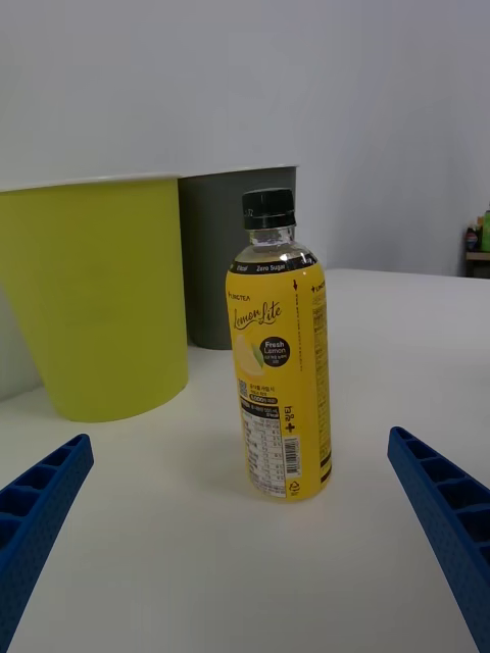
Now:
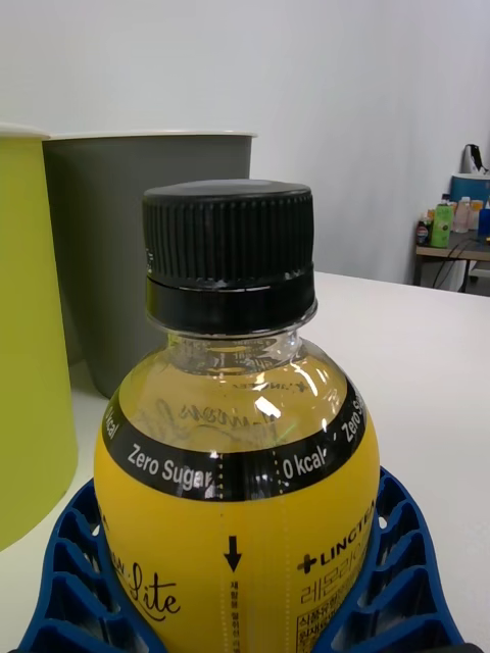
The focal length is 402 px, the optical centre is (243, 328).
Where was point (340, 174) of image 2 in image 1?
[380, 189]
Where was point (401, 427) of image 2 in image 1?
[406, 355]
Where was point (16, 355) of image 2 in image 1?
[168, 293]
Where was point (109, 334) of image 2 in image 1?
[207, 299]
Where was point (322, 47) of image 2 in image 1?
[358, 89]
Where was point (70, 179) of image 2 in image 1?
[188, 200]
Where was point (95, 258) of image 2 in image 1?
[200, 248]
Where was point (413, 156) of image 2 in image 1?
[456, 168]
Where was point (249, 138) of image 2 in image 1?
[294, 168]
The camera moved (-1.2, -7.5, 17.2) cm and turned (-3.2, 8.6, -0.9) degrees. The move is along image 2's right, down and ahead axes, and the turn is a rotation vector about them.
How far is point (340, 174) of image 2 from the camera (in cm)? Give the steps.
In image 1: (380, 189)
Lens distortion: small
Without the rotation = (380, 189) rotated by (3.2, -8.6, 0.9) degrees = (320, 171)
Parallax in x = 320 - 340 = -20 px
Pixels from centre = 320 - 243 = 77 px
Depth = (focal length * move right - pixels from centre * move ahead) / parallax = (402 * (-1.2) - 77 * 17.2) / (-20) = (-482.4 - 1324.4) / (-20) = -1806.8 / (-20) = 90.3 cm
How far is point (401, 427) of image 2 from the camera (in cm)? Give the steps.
In image 1: (406, 355)
Lens distortion: small
Without the rotation = (406, 355) rotated by (3.2, -8.6, 0.9) degrees = (339, 334)
Parallax in y = 334 - 427 = -93 px
Pixels from centre = 334 - 328 = 6 px
Depth = (focal length * move down - pixels from centre * move ahead) / parallax = (402 * (-7.5) - 6 * 17.2) / (-93) = (-3015 - 103.2) / (-93) = -3118.2 / (-93) = 33.5 cm
